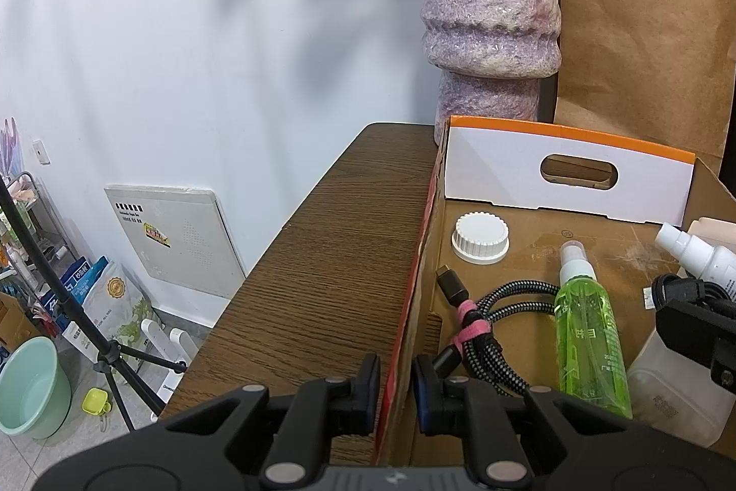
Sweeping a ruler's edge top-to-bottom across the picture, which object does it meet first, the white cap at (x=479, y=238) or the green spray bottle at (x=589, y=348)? The white cap.
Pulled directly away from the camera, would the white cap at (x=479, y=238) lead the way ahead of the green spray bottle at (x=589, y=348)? Yes.
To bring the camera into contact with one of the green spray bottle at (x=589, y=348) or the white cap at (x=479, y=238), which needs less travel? The green spray bottle.
